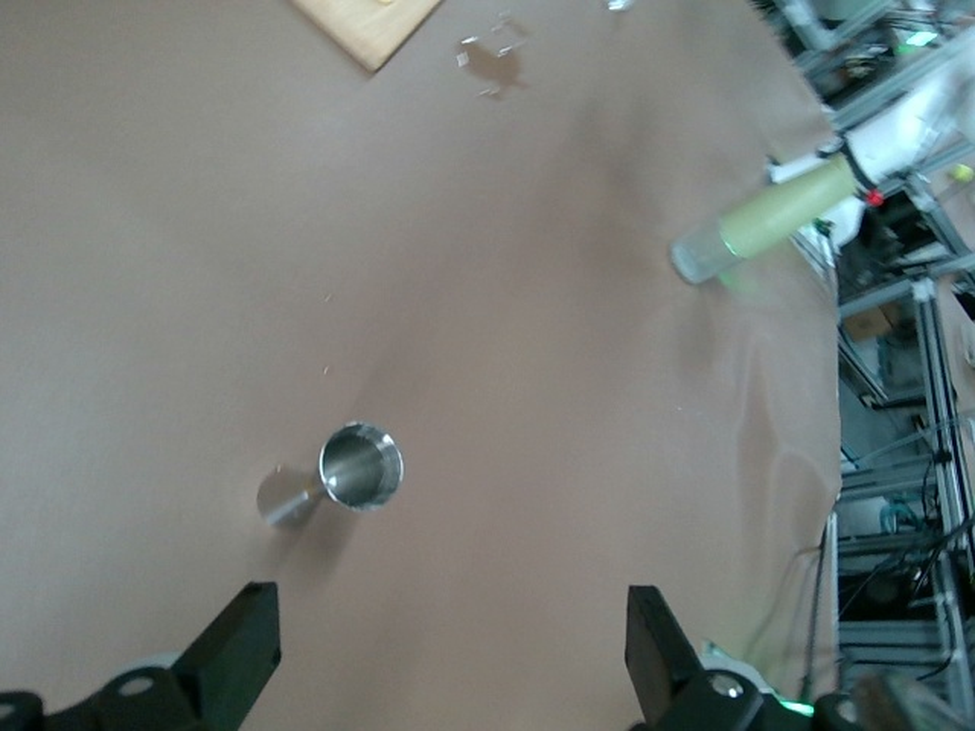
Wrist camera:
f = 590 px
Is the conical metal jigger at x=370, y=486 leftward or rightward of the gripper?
Left

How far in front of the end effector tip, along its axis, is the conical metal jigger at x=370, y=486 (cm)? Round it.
16 centimeters

